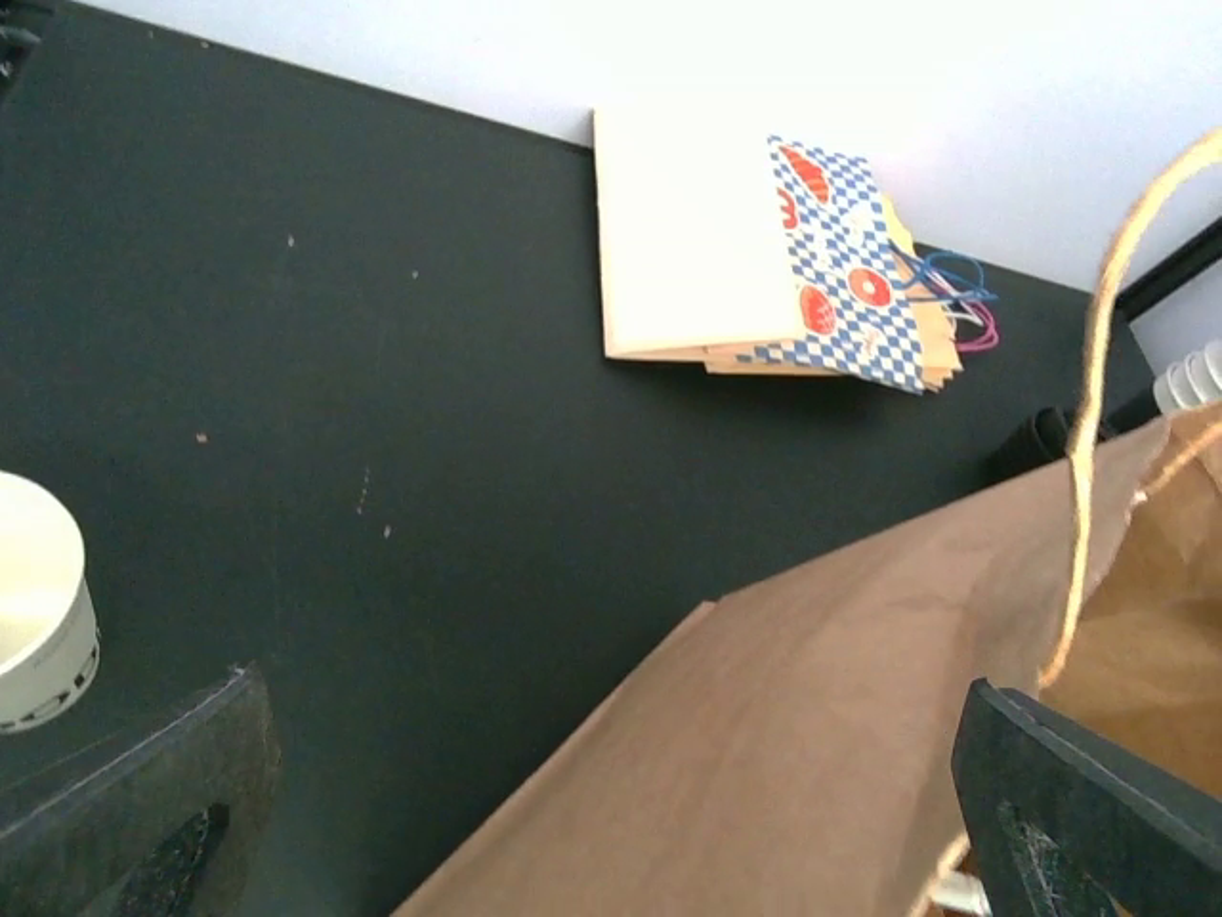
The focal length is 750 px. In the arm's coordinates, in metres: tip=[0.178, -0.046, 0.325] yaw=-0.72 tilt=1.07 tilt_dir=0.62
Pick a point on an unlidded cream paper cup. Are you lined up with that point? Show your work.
Unlidded cream paper cup: at (35, 660)
Going straight down, the gripper lands at: (365, 880)
Error right in the picture: about -0.136 m
Error up in the picture: about 0.059 m
Picture right, in the arm's axes = (cos(yaw), sin(yaw)) = (cos(-0.72), sin(-0.72)) = (0.752, -0.659)
Picture up, in the arm's axes = (-sin(yaw), cos(yaw)) = (0.659, 0.752)
Move = error right * picture right + error up * picture up = -0.136 * (0.752, -0.659) + 0.059 * (0.659, 0.752) = (-0.063, 0.134) m
Target = tip + move = (0.178, -0.046) + (-0.063, 0.134) = (0.115, 0.088) m
Length of the move = sqrt((-0.063)^2 + 0.134^2) = 0.148 m
Lined up (within 0.02 m)? 0.148 >= 0.02, so no
